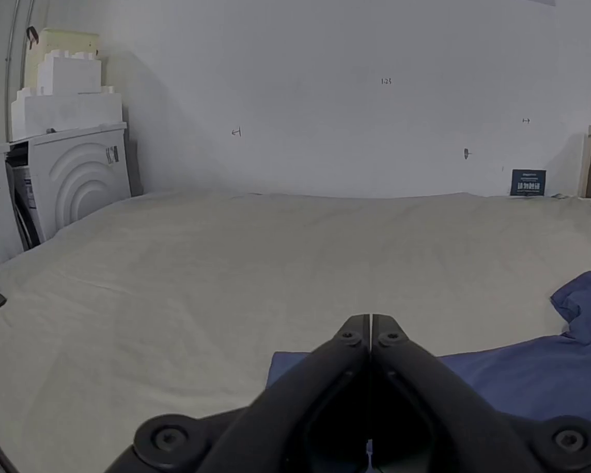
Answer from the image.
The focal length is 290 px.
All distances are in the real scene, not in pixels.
Pixel (254, 150) and pixel (391, 153) are fifty-eight centimetres apart.
A string stretched from pixel (541, 271) to pixel (182, 202) would measure one hundred seventeen centimetres.
Measured from the camera, pixel (288, 107) is one hundred thirteen centimetres away.
Relative to the camera, pixel (323, 138) sits at a depth of one hundred thirteen centimetres.
The range from the camera to pixel (182, 202) is one hundred eleven centimetres.
